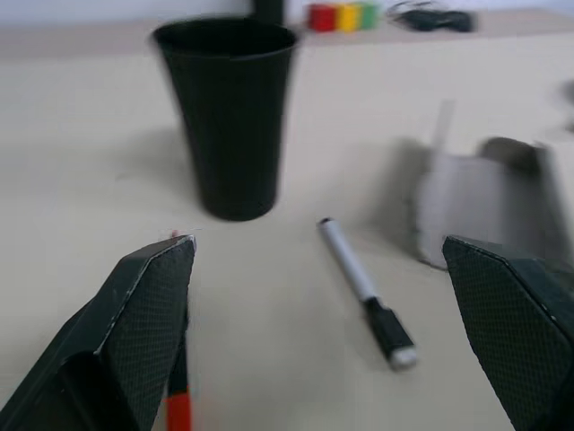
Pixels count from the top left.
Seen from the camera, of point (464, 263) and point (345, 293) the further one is point (345, 293).
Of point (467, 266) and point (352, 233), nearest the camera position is point (467, 266).
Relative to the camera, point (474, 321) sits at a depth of nine centimetres.
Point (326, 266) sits twenty-two centimetres from the camera.
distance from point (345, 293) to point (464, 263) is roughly twelve centimetres
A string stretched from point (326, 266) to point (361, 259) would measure two centimetres.
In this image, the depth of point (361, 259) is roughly twenty-three centimetres.
